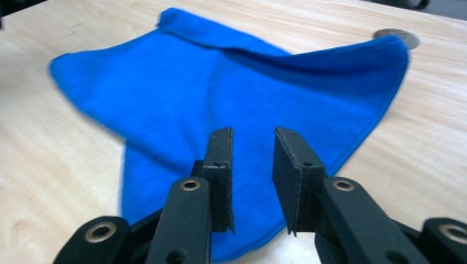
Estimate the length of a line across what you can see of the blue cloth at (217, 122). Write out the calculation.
Real size ~ 23.4 cm
Edge pixels: (124, 169), (389, 36)
Size in pixels = sqrt((389 - 124)**2 + (169 - 36)**2) = 297 px
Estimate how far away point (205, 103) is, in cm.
22.9
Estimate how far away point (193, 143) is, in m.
0.196
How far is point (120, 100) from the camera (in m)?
0.241
